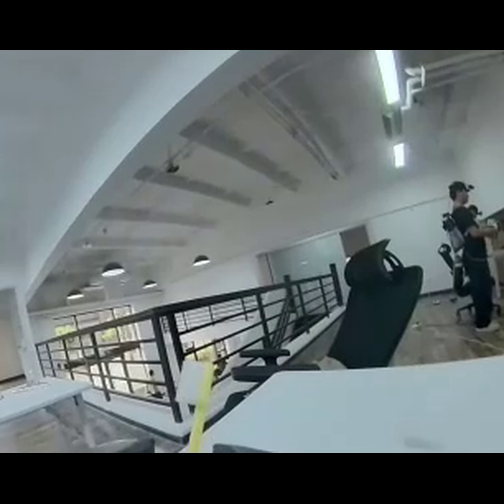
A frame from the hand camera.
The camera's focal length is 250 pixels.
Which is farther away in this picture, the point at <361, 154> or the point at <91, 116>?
the point at <361, 154>
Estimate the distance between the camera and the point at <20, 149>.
2.19 meters
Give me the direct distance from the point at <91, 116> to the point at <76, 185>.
0.66 meters
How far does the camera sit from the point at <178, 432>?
1.21 meters
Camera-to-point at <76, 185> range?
2.07 meters
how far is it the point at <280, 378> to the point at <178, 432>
1.26 meters
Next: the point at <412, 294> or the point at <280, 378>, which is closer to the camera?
the point at <280, 378>
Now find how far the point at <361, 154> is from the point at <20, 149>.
5.64 meters
